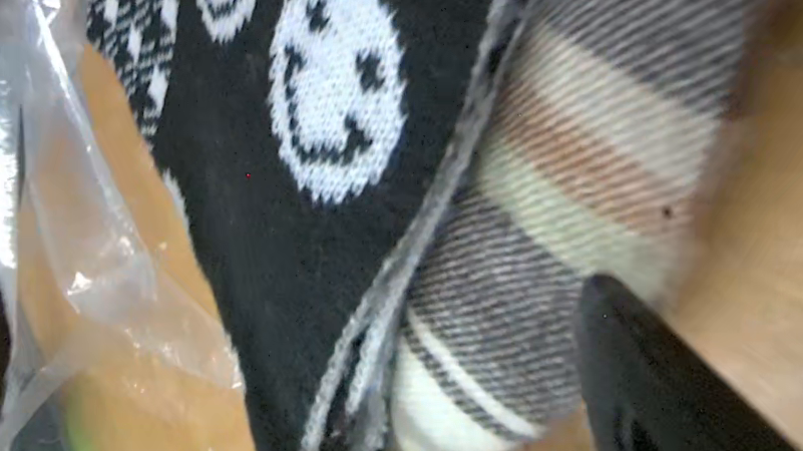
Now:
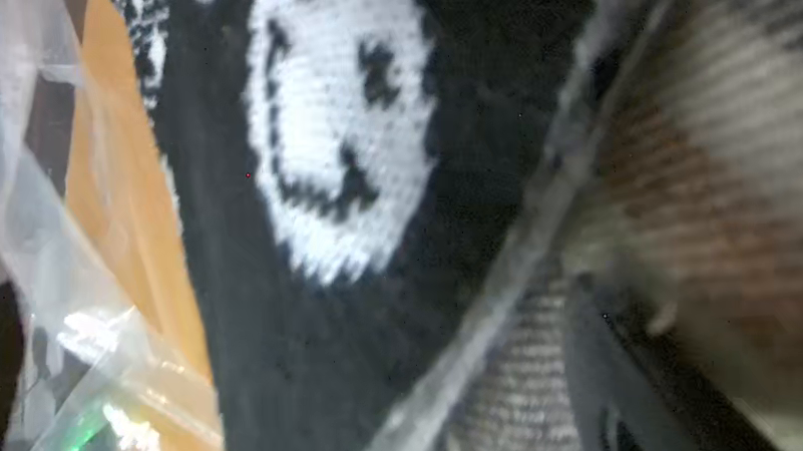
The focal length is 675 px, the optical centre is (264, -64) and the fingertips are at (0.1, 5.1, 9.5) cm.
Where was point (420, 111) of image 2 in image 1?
[397, 89]
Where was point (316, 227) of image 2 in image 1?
[329, 171]
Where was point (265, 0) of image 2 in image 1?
[282, 34]
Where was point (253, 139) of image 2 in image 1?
[275, 128]
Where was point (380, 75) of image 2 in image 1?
[371, 72]
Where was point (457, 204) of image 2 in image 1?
[420, 136]
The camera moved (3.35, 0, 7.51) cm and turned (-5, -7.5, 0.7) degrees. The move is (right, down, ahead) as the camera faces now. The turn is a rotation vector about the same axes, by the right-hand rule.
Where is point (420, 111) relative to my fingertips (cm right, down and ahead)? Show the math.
Same point in image 1: (397, 89)
Lens distortion: small, but non-square pixels can throw off triangulation
Estimated depth ≈ 9.7 cm
Right of the camera ≈ 2.2 cm
Down from the camera ≈ 2.3 cm
From the fingertips = (right, down, depth) − fingertips = (2.2, 2.3, 9.7) − (0.1, 5.1, 9.5) = (2.1, -2.8, 0.2) cm
Between the fingers? no
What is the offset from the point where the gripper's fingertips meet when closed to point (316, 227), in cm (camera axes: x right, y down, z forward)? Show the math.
Same point in image 1: (329, 171)
Lens distortion: small
Corrected for the turn = (329, 171) rotated by (5, 7.5, -0.7) degrees = (419, 110)
Shift in y = 110 − 227 = -117 px
Pixels from centre = 110 − (-64) = 174 px
Depth = (focal length × move down − pixels from centre × move ahead) ÷ shift = (675 × 0 − 174 × 7.51) ÷ (-117) = (0 − 1306.74) ÷ (-117) = -1306.74 ÷ (-117) = 11.2 cm
Right of the camera ≈ 0.9 cm
Down from the camera ≈ 4.5 cm
From the fingertips = (right, down, depth) − fingertips = (0.9, 4.5, 11.2) − (0.1, 5.1, 9.5) = (0.8, -0.6, 1.7) cm
Between the fingers? no
